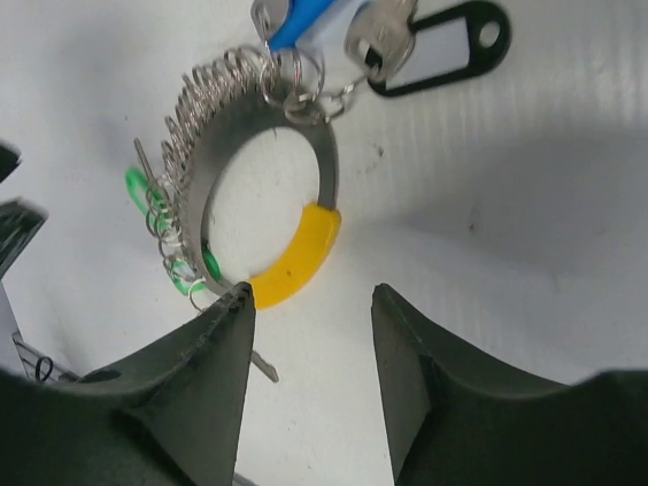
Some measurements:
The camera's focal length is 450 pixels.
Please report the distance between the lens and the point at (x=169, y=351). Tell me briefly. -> Around 0.088 m.
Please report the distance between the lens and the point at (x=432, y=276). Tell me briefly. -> Around 0.165 m.
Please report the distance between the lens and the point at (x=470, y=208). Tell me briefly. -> Around 0.148 m.
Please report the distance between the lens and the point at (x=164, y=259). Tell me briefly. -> Around 0.288 m.
